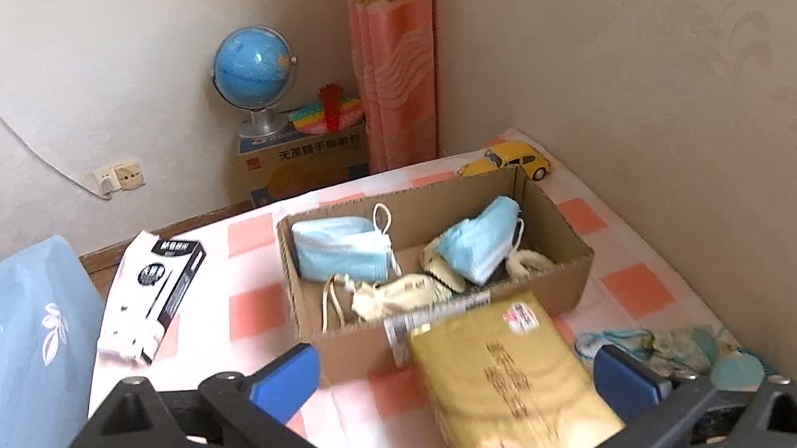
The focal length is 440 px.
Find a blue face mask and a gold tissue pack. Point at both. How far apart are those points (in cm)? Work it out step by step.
Blue face mask: pixel (472, 247), depth ~ 34.5 cm
Gold tissue pack: pixel (514, 399), depth ~ 23.7 cm
Difference in the image plane ~ 9.0 cm
Depth difference = 34.5 - 23.7 = 10.8 cm
Straight-line distance = sqrt(difference in the image plane**2 + depth difference**2) = sqrt(9.0**2 + 10.8**2) = 14.1 cm
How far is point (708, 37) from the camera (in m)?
0.281
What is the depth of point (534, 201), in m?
0.390
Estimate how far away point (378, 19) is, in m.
0.728
